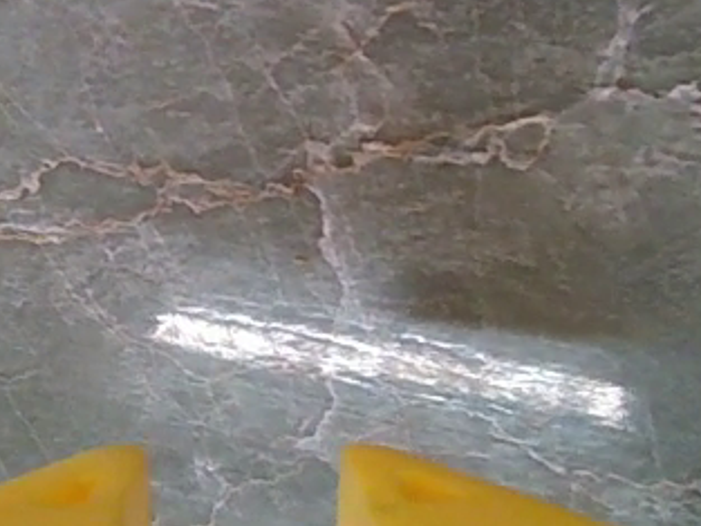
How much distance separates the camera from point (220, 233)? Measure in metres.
That's 0.109 metres.

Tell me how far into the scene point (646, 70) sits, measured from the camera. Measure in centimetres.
Close to 9.0 centimetres.

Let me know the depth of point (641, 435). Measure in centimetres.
It's roughly 11.1 centimetres from the lens.

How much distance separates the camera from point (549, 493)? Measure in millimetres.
About 118 millimetres from the camera.

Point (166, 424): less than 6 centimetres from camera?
No.

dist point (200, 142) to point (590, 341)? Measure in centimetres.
~5.1 centimetres

